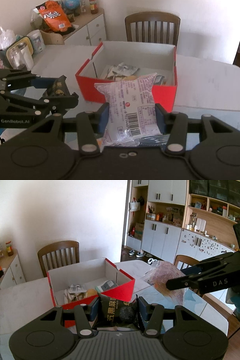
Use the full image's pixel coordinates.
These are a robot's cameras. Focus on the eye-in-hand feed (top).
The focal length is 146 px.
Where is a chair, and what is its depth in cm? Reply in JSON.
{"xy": [152, 28], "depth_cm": 120.2}
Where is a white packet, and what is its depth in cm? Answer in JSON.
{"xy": [130, 102], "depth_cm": 13.5}
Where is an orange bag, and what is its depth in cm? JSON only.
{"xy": [52, 16], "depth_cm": 73.7}
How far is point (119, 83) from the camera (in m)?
0.148
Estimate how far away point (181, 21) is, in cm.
113.2
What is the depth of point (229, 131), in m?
0.062
